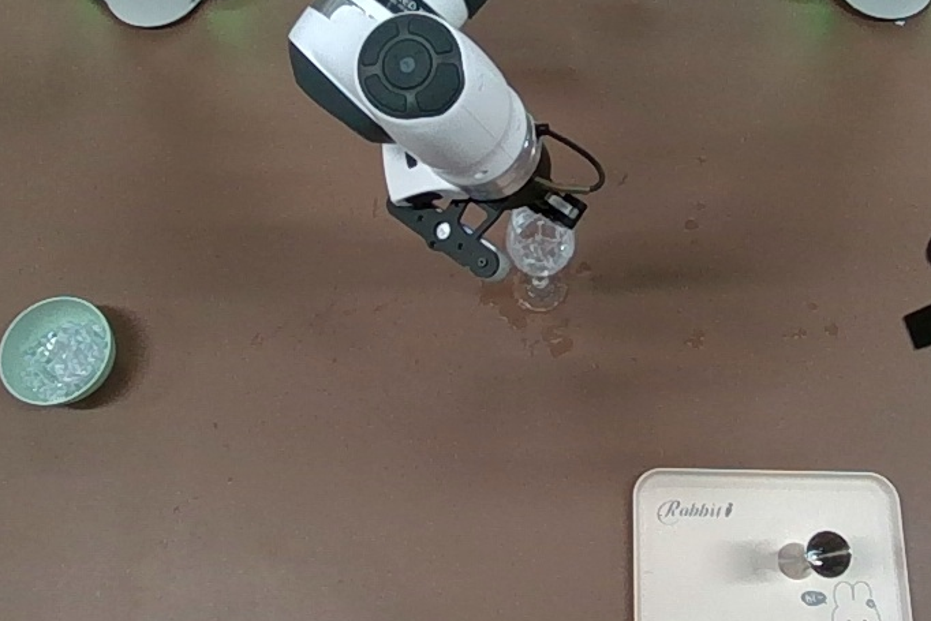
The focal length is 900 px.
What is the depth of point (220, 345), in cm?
113.0
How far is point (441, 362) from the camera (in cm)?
111.6
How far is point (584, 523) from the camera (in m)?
1.043
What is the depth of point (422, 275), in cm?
115.5
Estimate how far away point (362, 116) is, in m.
0.623
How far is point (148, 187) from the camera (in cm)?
121.2
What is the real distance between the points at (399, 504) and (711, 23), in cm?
79.1
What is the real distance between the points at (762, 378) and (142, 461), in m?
0.754
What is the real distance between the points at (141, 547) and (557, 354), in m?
0.538
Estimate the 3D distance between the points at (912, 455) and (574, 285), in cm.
44.8
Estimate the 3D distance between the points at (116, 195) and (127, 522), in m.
0.435
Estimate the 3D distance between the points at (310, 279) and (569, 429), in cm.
38.4
